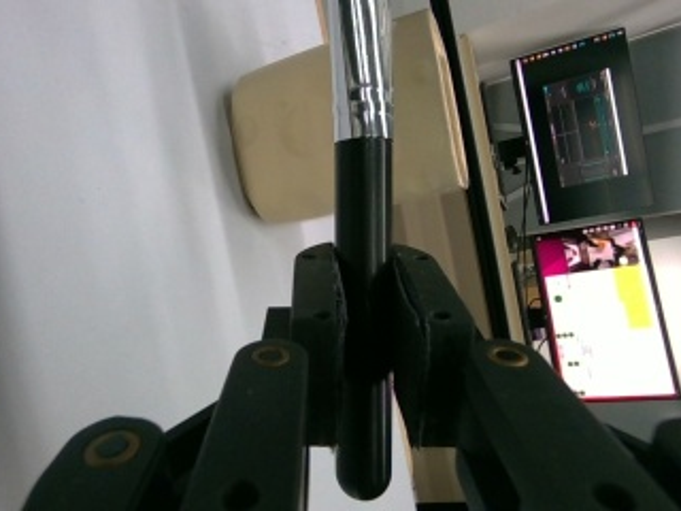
Q: Length of the straight line joining the cup at 296,139 and the handle at 360,320? [feet] Number only.
A: 0.5
Q: distance from camera to point 509,88? [feet] Number only.
A: 6.4
Q: What depth does the camera see the cup at 296,139 at? [feet] Number only.
A: 0.7
